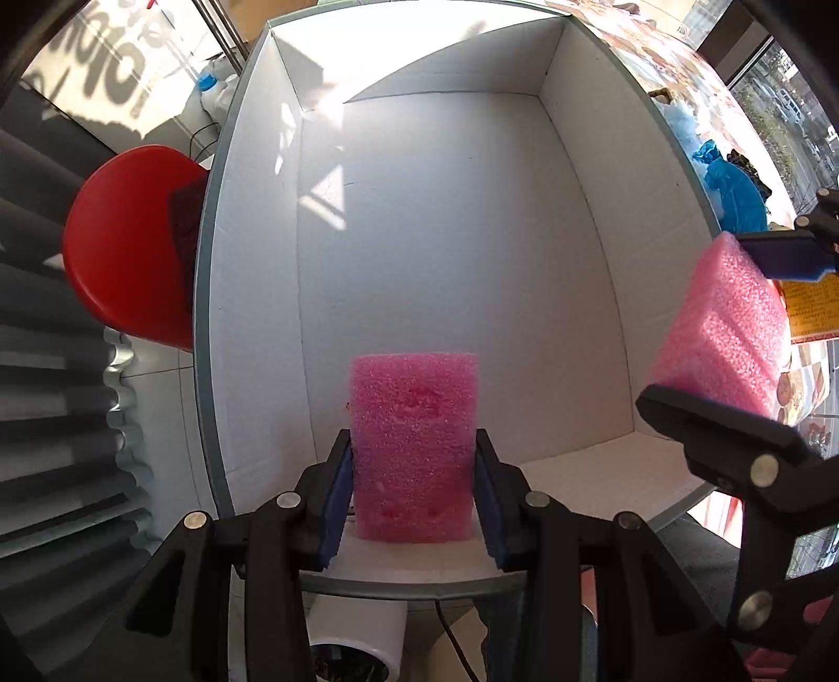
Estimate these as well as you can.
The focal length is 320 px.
Input: Can you estimate how wide the pink foam block @ [412, 406] actually is, in inches?
Output: The real width of the pink foam block @ [412, 406] is roughly 1.6 inches.
